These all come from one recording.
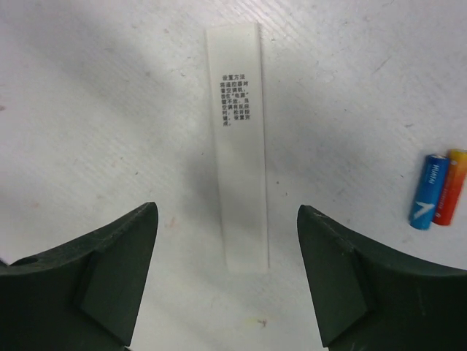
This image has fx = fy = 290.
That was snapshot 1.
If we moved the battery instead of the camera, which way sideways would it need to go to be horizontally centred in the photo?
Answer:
left
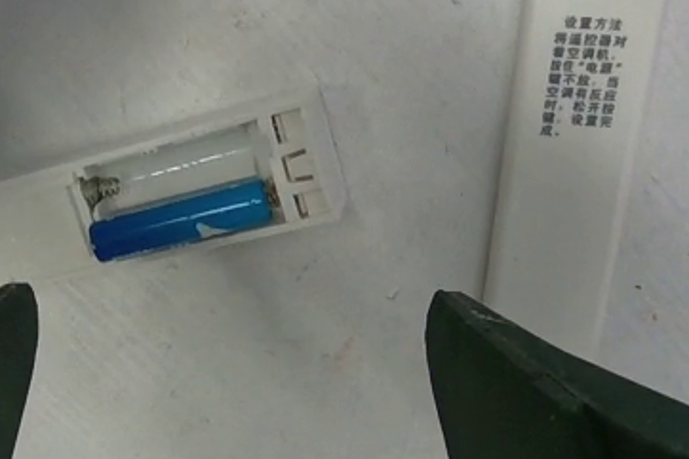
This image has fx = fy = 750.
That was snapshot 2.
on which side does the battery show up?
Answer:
left
